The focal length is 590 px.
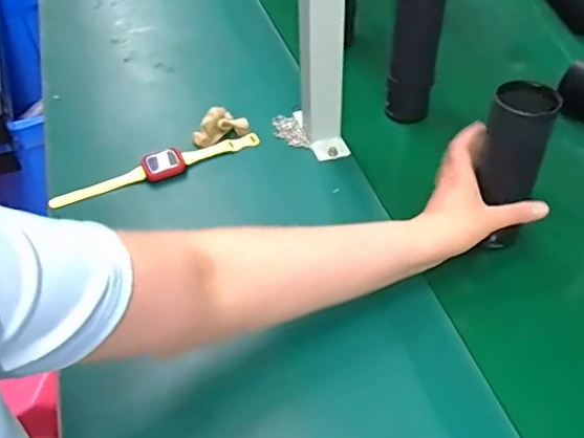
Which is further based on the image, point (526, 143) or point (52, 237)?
point (526, 143)

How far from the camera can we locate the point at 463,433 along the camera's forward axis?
46.7 cm

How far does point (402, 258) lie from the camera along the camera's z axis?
0.507 meters

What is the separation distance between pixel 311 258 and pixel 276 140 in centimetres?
27.0

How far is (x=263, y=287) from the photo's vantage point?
447 mm

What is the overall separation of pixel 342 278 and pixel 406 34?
325 millimetres

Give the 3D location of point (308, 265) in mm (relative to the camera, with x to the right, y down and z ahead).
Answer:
(13, 37, 467)

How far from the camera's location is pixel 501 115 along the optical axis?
48.9cm

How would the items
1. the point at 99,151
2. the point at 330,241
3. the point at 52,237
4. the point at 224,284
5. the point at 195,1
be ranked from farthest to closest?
1. the point at 195,1
2. the point at 99,151
3. the point at 330,241
4. the point at 224,284
5. the point at 52,237

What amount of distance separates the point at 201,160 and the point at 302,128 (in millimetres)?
127

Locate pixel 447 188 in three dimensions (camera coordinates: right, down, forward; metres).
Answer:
(0.143, -0.028, 0.544)

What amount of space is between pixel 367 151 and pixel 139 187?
28.9 cm

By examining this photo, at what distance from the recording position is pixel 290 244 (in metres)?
0.461

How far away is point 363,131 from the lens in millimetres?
753

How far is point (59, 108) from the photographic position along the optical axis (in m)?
0.786

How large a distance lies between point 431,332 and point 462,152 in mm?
173

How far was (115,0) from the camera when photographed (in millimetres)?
939

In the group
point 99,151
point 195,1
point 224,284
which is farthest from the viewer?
point 195,1

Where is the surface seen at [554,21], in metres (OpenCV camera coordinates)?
(0.423, -0.319, 0.952)

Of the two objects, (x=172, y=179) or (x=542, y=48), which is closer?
(x=172, y=179)

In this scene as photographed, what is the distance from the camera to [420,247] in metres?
0.509

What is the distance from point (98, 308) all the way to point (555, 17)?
2.947ft

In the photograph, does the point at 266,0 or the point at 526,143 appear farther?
the point at 266,0
